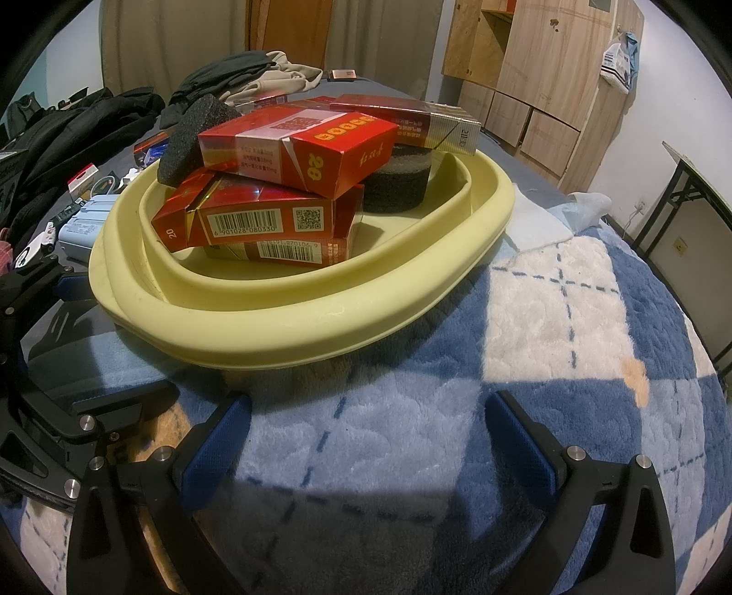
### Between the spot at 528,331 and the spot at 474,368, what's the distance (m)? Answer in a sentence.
The distance separating the spot at 528,331 and the spot at 474,368 is roughly 0.042 m.

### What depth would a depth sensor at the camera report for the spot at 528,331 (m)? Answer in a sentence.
From where the picture was taken, the spot at 528,331 is about 0.131 m away.

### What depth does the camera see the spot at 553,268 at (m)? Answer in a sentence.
Seen from the camera, the spot at 553,268 lies at a depth of 0.154 m.

